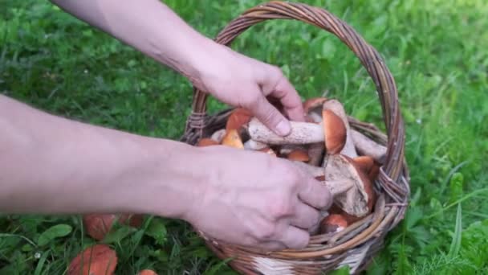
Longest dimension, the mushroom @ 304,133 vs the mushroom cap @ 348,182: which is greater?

the mushroom

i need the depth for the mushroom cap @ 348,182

about 109.8 cm

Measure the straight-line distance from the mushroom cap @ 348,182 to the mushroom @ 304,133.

about 9.8 cm

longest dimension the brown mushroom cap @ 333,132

about 5.7 cm

